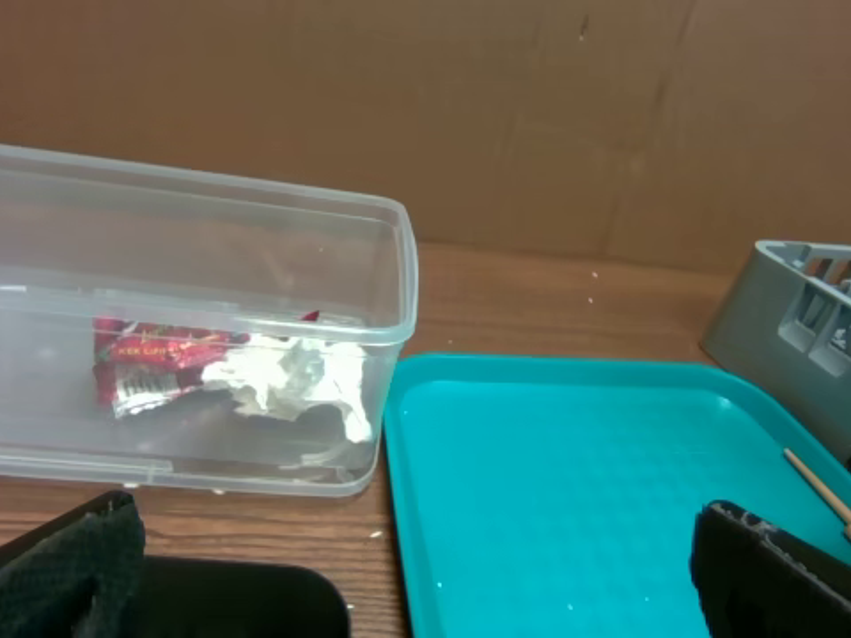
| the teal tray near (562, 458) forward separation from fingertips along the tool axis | 217mm. |
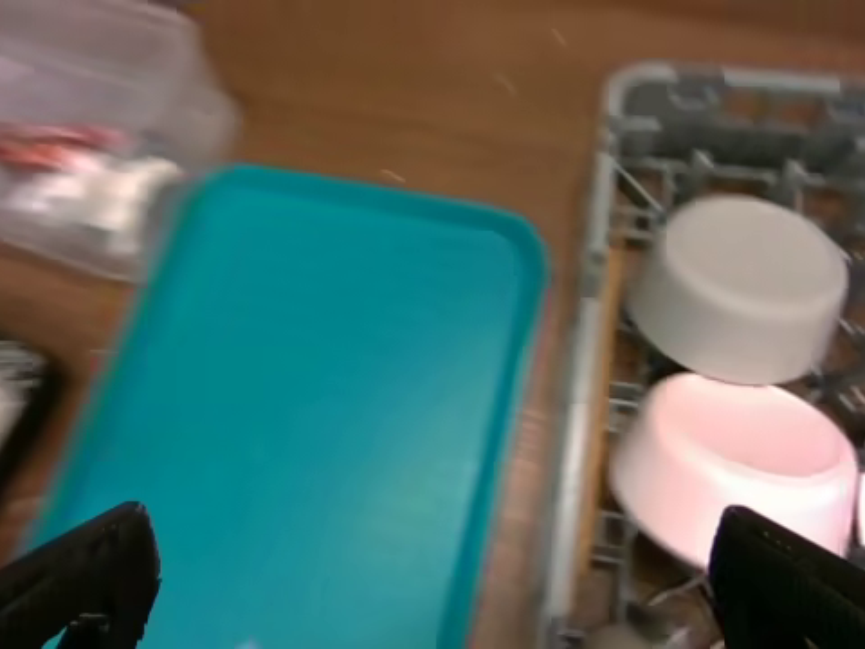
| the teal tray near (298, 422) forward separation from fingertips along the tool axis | 279mm. |
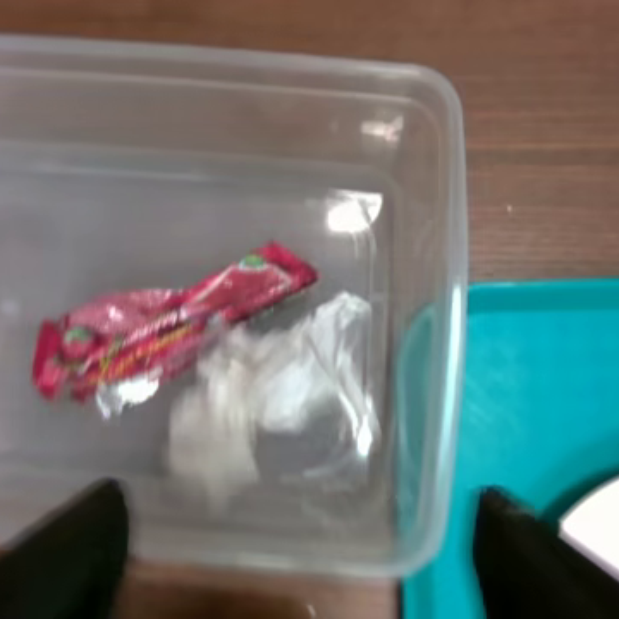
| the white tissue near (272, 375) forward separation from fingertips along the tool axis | 151mm. |
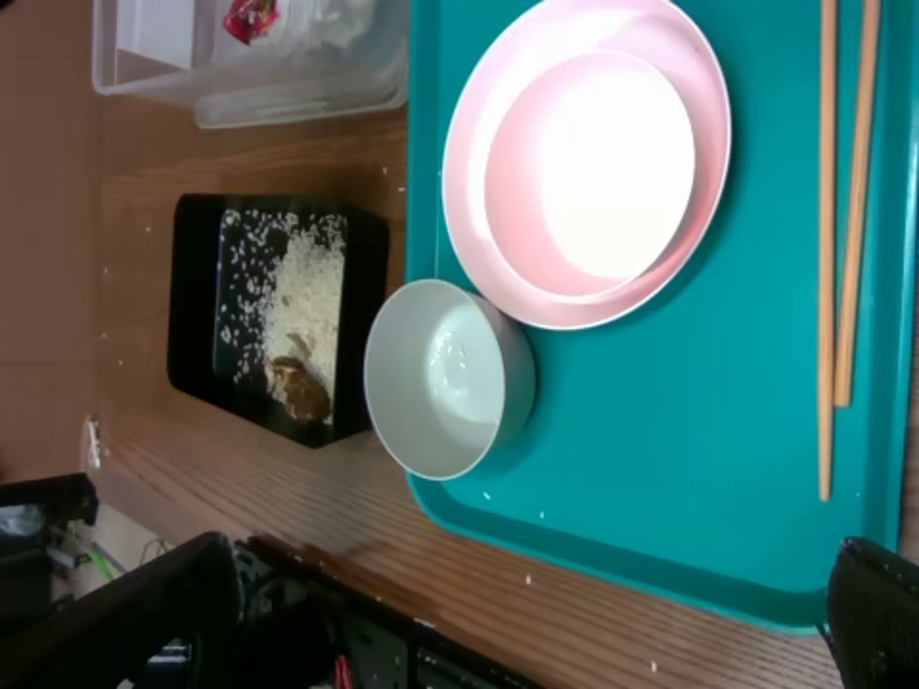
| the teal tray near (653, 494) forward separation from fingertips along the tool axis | 201mm. |
